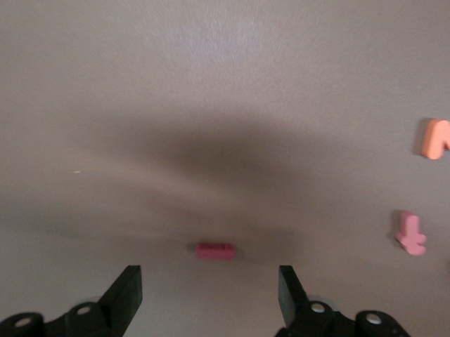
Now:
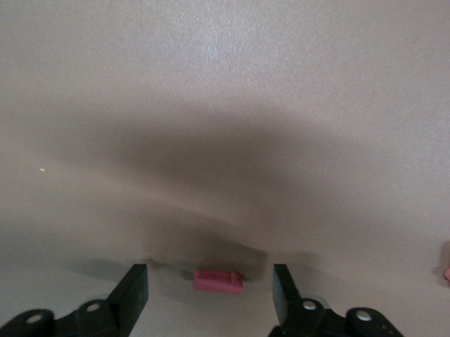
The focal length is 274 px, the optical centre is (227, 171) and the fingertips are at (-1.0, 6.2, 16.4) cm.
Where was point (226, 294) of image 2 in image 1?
[220, 261]
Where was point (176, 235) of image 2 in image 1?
[180, 215]
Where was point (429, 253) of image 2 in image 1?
[382, 220]
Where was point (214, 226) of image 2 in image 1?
[209, 207]
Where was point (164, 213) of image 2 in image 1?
[169, 197]
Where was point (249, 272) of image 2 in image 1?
[241, 243]
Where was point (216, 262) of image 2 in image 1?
[213, 236]
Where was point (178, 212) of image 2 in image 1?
[180, 197]
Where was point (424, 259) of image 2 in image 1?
[378, 225]
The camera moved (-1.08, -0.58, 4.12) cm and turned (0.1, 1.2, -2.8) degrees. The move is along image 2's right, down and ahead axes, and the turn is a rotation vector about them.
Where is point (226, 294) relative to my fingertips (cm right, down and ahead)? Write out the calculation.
Match in image 1: (220, 261)
Lens distortion: small
Corrected for the turn = (220, 261) rotated by (-0.1, -1.2, 2.8) degrees = (210, 261)
Shift in y = 261 − 294 = -33 px
Pixels from centre = 261 − 171 = 90 px
Depth = (focal length × move down − pixels from centre × move ahead) ÷ shift = (274 × (-0.58) − 90 × 4.12) ÷ (-33) = (-158.92 − 370.8) ÷ (-33) = -529.72 ÷ (-33) = 16.1 cm
Right of the camera = (x − centre x) × depth ÷ focal length = (226 − 227) × 16.1 ÷ 274 = -0.1 cm
Down from the camera = (y − centre y) × depth ÷ focal length = (294 − 171) × 16.1 ÷ 274 = 7.2 cm
From the fingertips = (right, down, depth) − fingertips = (-0.1, 7.2, 16.1) − (-1.0, 6.2, 16.4) = (0.9, 1.0, -0.3) cm
If I closed now, would that point be between the fingertips? maybe
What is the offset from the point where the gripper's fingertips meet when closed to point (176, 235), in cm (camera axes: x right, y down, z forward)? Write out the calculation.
Match in image 1: (180, 215)
Lens distortion: small
Corrected for the turn = (180, 215) rotated by (-0.1, -1.2, 2.8) degrees = (172, 213)
Shift in y = 213 − 235 = -22 px
Pixels from centre = 213 − 171 = 42 px
Depth = (focal length × move down − pixels from centre × move ahead) ÷ shift = (274 × (-0.58) − 42 × 4.12) ÷ (-22) = (-158.92 − 173.04) ÷ (-22) = -331.96 ÷ (-22) = 15.1 cm
Right of the camera = (x − centre x) × depth ÷ focal length = (176 − 227) × 15.1 ÷ 274 = -2.8 cm
Down from the camera = (y − centre y) × depth ÷ focal length = (235 − 171) × 15.1 ÷ 274 = 3.5 cm
From the fingertips = (right, down, depth) − fingertips = (-2.8, 3.5, 15.1) − (-1.0, 6.2, 16.4) = (-1.8, -2.7, -1.3) cm
If I closed now, would that point be between the fingertips? no
